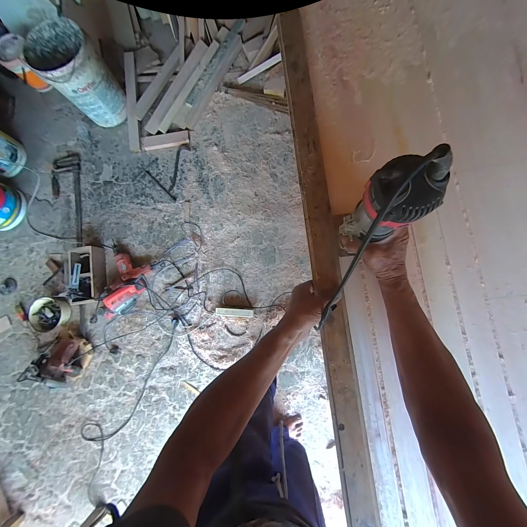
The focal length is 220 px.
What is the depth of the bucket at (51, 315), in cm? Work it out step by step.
Opposite edges: (27, 314), (71, 314)
Real size ≈ 24.3 cm
Apparent size = 71 − 27 = 44 px
Depth = focal length × real size / apparent size = 220 × 24.3 / 44 = 121.5 cm
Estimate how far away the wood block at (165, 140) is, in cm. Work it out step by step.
Opposite edges: (141, 144), (189, 137)
Real size ≈ 29.1 cm
Apparent size = √((189 − 141)² + (144 − 137)²) = 49 px
Depth = focal length × real size / apparent size = 220 × 29.1 / 49 = 130.7 cm
